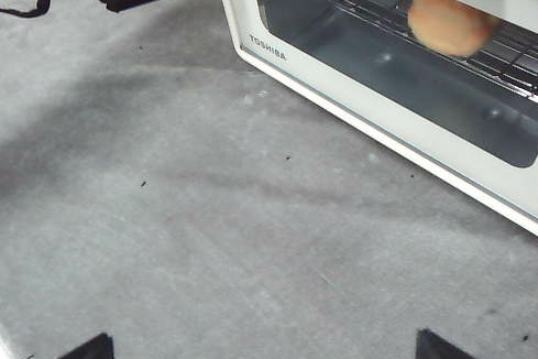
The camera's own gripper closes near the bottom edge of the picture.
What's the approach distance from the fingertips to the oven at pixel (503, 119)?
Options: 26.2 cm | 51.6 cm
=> 26.2 cm
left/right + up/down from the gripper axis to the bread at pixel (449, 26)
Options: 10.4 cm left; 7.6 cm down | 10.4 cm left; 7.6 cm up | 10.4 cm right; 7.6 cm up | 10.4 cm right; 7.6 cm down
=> 10.4 cm right; 7.6 cm up
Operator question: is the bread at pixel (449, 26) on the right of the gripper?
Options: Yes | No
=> Yes
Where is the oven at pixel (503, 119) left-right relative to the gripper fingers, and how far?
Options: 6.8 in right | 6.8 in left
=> 6.8 in right
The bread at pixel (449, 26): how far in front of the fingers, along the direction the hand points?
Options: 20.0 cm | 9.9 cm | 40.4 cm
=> 20.0 cm
